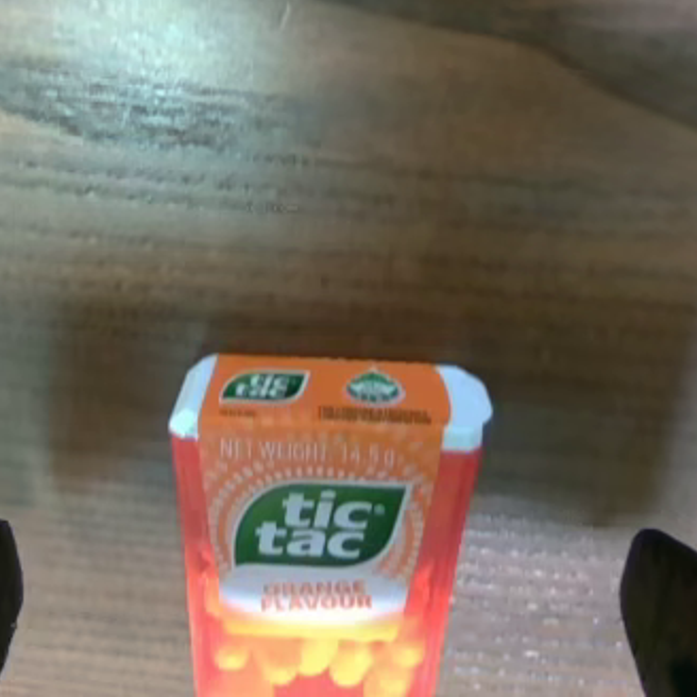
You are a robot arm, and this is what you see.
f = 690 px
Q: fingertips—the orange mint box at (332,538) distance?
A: The orange mint box at (332,538) is 0.011 meters away.
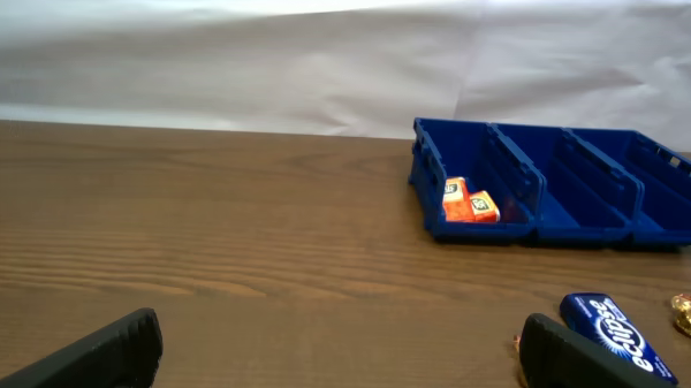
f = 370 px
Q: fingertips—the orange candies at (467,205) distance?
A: The orange candies at (467,205) is 0.330 meters away.
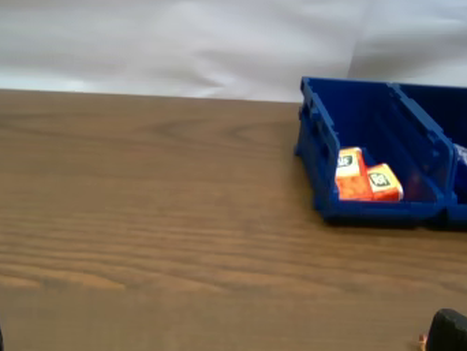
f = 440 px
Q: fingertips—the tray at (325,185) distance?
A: The tray at (325,185) is 0.310 meters away.
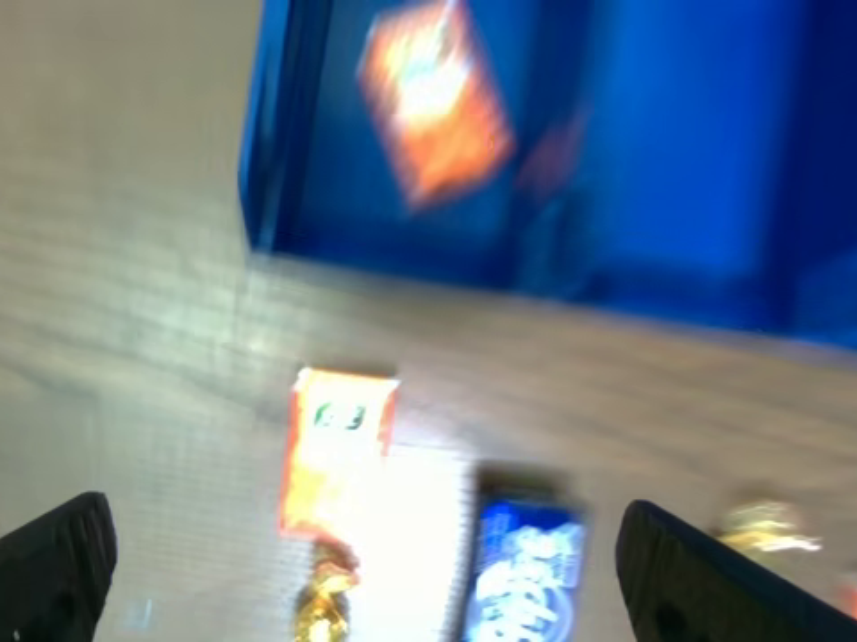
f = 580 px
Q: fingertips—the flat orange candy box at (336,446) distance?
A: The flat orange candy box at (336,446) is 0.144 meters away.
